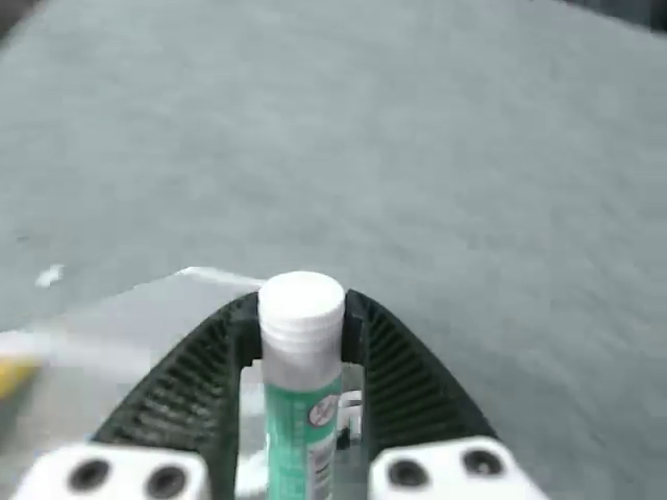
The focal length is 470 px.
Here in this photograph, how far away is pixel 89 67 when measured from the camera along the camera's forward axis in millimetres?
491

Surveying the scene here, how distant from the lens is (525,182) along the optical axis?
354mm

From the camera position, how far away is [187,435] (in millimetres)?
84

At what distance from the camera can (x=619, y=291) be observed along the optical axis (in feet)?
1.033

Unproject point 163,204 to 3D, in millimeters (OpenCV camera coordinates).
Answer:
(-144, -35, 415)

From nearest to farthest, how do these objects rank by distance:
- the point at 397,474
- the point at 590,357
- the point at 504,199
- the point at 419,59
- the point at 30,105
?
the point at 397,474 < the point at 590,357 < the point at 504,199 < the point at 419,59 < the point at 30,105

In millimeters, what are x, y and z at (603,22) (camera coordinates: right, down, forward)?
(225, -181, 385)

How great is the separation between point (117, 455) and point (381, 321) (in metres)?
0.066

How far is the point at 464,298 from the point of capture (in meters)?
0.334

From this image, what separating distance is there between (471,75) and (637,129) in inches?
5.12

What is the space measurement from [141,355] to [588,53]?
0.423 metres

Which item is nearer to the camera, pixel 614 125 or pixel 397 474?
pixel 397 474

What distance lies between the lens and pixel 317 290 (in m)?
0.124

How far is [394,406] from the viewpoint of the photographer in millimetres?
92

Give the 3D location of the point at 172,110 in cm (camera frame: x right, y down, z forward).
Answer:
(-14.7, -12.7, 44.8)

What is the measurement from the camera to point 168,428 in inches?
3.33

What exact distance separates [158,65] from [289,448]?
44.1 centimetres

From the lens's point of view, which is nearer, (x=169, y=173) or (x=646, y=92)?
(x=646, y=92)

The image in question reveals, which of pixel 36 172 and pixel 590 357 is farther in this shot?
pixel 36 172

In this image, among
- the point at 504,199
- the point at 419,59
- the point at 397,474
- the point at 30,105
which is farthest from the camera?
the point at 30,105

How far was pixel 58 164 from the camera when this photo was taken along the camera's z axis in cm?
45.4

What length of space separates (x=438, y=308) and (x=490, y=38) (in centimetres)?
23.8

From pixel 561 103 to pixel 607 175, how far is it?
0.224 feet
